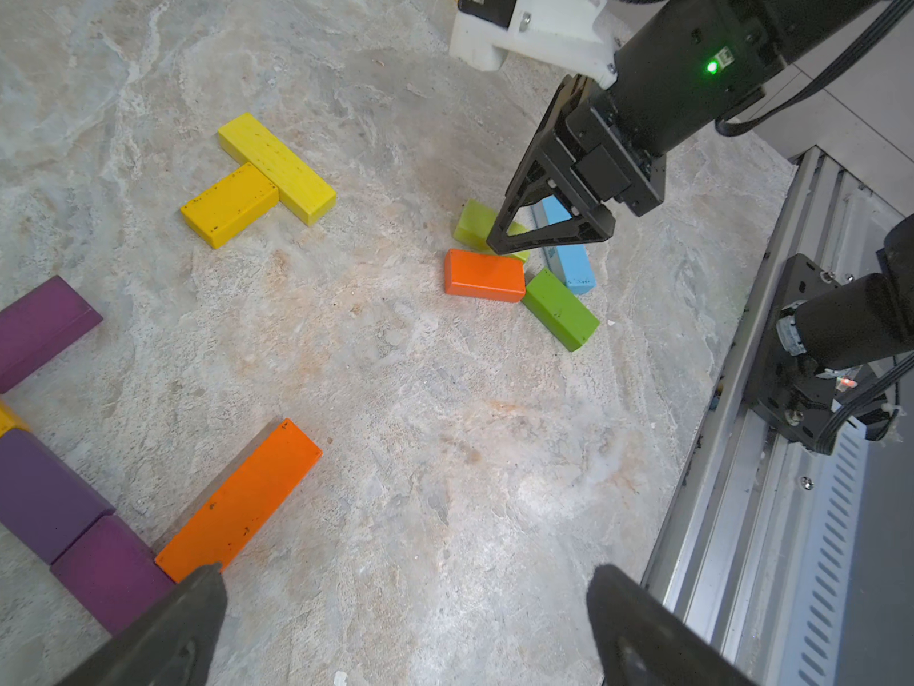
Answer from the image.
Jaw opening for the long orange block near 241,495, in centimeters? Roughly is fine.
3 centimeters
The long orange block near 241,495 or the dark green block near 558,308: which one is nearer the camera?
the long orange block
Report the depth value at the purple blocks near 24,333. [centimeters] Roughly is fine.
20 centimeters
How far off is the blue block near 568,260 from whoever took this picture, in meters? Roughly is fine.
0.31 meters
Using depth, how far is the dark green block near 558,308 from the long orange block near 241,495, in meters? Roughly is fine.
0.24 meters
